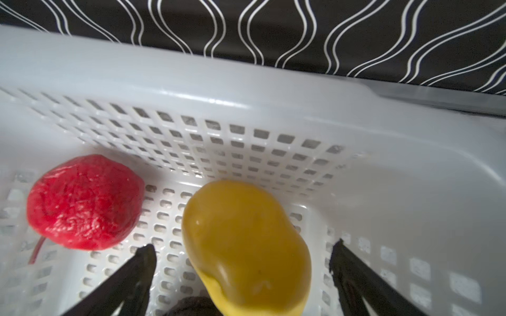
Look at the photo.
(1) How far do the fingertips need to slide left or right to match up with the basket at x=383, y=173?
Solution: right by 6.3 centimetres
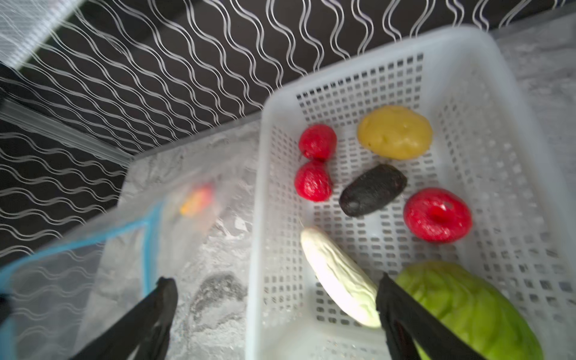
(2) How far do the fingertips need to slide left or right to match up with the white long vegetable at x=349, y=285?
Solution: right by 8.3 centimetres
